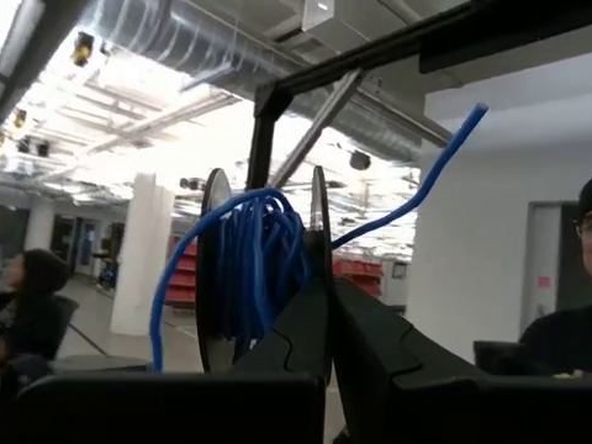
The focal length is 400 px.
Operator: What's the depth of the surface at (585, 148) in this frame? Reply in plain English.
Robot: About 3.00 m from the camera.
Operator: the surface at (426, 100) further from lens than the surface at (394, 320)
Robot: yes
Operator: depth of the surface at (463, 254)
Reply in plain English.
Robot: Roughly 3.54 m from the viewpoint.
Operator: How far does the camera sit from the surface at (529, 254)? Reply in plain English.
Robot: Maybe 3.22 m.
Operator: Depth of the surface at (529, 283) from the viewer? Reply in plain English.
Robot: Looks like 3.20 m.
